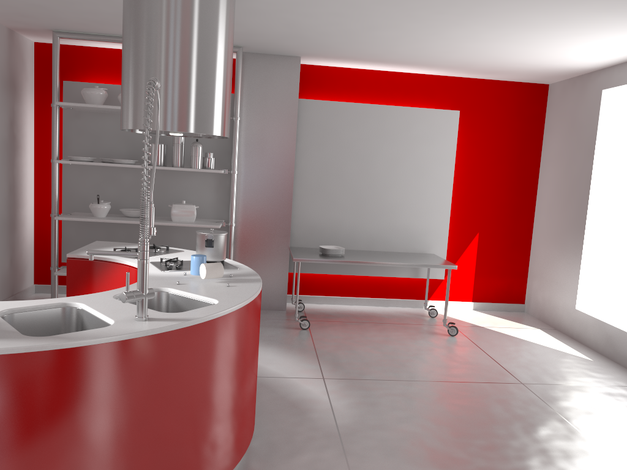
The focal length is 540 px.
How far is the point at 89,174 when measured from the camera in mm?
5428

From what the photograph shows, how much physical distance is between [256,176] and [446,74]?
235 cm

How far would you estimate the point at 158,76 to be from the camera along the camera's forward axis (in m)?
2.97

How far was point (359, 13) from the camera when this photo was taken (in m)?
3.81

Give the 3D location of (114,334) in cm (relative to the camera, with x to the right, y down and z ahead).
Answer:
(-69, 34, 187)

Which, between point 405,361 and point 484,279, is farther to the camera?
point 484,279

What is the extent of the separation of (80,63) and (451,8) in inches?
152

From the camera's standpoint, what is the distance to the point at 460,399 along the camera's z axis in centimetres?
370

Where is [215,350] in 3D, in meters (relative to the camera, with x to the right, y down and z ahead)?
(-0.41, 0.48, 2.24)

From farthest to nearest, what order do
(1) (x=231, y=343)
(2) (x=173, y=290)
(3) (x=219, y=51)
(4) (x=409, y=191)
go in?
(4) (x=409, y=191) → (3) (x=219, y=51) → (2) (x=173, y=290) → (1) (x=231, y=343)

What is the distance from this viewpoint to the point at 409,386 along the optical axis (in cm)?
387

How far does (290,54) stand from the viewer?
5317mm

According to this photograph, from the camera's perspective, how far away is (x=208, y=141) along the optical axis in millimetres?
5494

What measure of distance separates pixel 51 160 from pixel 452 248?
14.0 feet

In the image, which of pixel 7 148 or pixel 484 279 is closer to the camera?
pixel 7 148

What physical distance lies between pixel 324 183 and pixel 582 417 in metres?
3.19

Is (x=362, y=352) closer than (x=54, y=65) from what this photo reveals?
Yes

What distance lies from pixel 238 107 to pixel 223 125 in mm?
2024

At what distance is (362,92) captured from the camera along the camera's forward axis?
587 centimetres

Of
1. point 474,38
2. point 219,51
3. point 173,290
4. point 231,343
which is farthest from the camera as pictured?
point 474,38

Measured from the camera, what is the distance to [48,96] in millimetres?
5586

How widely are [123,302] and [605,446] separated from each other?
2.84 m

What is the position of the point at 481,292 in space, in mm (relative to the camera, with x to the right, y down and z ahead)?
(1942, 669, 6274)
